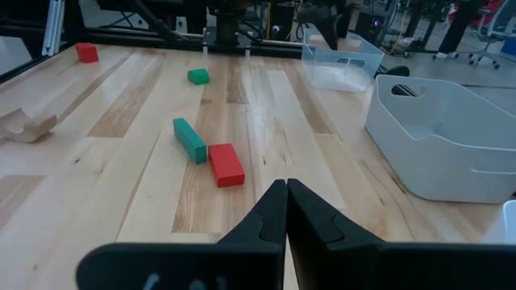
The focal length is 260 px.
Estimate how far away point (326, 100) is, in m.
0.505
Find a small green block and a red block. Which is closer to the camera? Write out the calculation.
Small green block: at (197, 75), depth ≈ 50.1 cm
Red block: at (228, 170), depth ≈ 28.7 cm
Comparison: 28.7 < 50.1
Closer: red block
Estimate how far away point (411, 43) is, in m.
4.939
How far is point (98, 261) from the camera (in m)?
0.033
